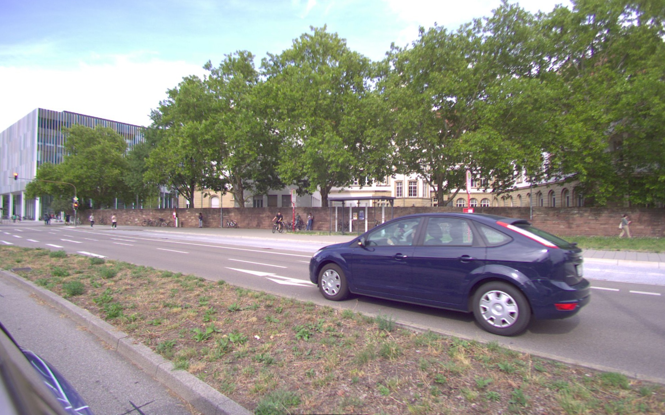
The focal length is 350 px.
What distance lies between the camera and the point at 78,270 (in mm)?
8492

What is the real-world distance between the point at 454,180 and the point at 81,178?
50.2 m

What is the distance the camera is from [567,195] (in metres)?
42.7

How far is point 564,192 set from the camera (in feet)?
140

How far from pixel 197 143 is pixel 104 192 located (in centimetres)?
3998

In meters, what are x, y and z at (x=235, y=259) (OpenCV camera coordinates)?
(-3.27, 1.87, 12.35)

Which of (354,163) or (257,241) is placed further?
(354,163)

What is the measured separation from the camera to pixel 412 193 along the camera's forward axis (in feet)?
190

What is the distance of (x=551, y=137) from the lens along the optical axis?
23.4m

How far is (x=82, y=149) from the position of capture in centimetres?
5453

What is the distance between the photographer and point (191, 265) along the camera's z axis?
34.0 ft

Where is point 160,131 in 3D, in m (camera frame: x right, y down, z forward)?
(-17.17, -7.49, 35.57)

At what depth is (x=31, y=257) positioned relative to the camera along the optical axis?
11130 mm

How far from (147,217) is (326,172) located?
2885 centimetres

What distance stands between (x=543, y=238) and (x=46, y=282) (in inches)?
330

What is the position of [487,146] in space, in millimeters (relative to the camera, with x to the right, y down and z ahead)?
(10371, -3756, 22440)

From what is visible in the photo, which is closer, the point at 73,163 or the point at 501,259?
the point at 501,259

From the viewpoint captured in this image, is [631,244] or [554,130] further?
[554,130]

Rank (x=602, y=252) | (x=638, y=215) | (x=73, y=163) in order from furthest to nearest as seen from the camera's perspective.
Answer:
(x=73, y=163) > (x=638, y=215) > (x=602, y=252)

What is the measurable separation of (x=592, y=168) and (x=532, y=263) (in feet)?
89.8

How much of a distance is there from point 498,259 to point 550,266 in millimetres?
523

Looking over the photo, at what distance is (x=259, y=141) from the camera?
29.3 m

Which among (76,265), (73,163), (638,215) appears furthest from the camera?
(73,163)
